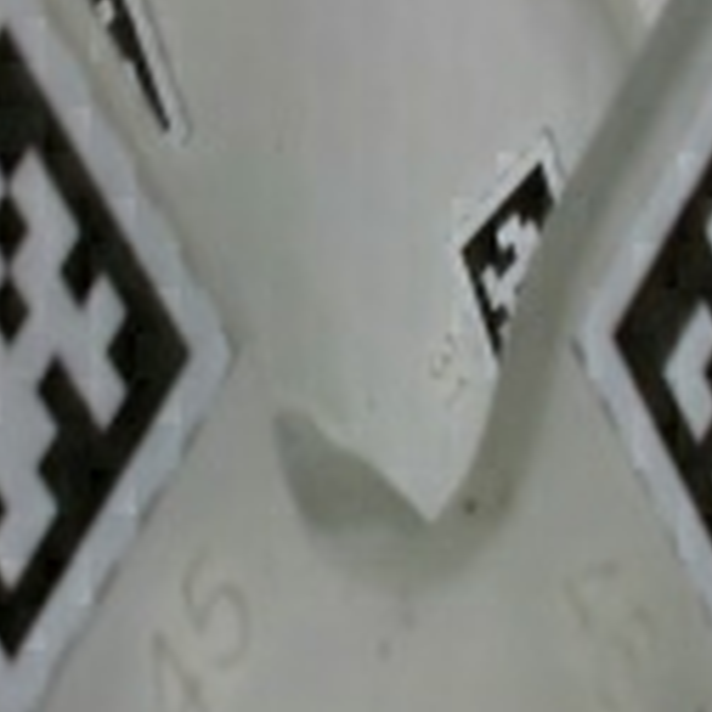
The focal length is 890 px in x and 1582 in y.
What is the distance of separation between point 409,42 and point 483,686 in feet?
0.409

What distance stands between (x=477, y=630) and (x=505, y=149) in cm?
12.7

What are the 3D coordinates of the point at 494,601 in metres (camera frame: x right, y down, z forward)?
(0.011, 0.011, 0.072)

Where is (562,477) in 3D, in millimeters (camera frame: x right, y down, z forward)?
(17, 6, 72)

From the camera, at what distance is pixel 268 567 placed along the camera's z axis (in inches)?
2.64

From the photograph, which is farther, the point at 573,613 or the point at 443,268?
the point at 443,268

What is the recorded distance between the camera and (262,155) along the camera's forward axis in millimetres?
181

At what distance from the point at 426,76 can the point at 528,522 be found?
0.122 metres

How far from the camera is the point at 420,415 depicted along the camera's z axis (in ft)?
0.623

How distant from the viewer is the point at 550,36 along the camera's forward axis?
0.191m

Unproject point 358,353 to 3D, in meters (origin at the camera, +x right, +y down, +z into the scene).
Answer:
(0.001, 0.000, 0.186)

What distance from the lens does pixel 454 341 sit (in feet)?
0.625

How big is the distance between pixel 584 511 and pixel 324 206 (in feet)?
0.382

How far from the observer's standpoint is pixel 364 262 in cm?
18.6

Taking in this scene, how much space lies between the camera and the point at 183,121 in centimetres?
17.7

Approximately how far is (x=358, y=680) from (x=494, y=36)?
13.4 centimetres

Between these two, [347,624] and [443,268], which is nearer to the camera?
[347,624]

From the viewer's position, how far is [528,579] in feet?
0.237

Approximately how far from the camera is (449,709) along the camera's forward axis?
0.071m
